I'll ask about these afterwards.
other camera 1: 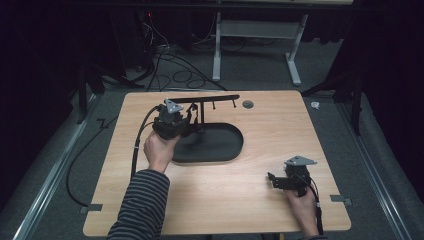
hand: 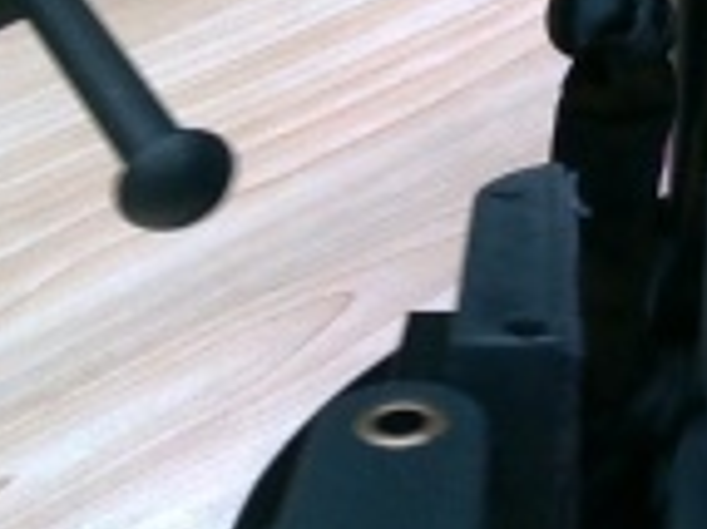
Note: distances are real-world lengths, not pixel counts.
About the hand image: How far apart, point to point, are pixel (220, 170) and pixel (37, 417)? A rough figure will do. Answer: It comes to 24 centimeters.
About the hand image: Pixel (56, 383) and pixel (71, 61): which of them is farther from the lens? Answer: Pixel (56, 383) is deeper.
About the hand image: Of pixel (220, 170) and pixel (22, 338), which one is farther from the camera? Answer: Pixel (22, 338) is further away.
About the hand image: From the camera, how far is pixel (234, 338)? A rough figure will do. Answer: 30 centimeters from the camera.
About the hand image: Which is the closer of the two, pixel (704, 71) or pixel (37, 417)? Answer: Pixel (704, 71) is nearer.
